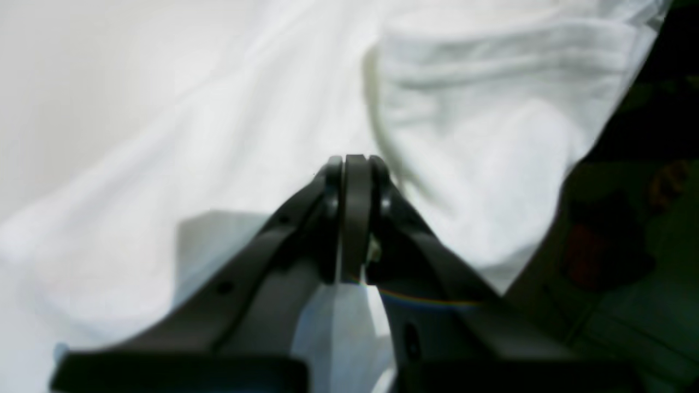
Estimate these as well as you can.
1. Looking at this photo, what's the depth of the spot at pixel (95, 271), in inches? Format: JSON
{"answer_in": 4.3}
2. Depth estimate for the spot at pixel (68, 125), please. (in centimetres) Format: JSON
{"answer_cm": 10.4}
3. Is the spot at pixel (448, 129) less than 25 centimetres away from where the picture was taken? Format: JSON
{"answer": true}
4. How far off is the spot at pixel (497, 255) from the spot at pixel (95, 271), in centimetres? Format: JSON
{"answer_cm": 17.9}
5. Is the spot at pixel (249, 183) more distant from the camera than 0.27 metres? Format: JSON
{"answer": false}
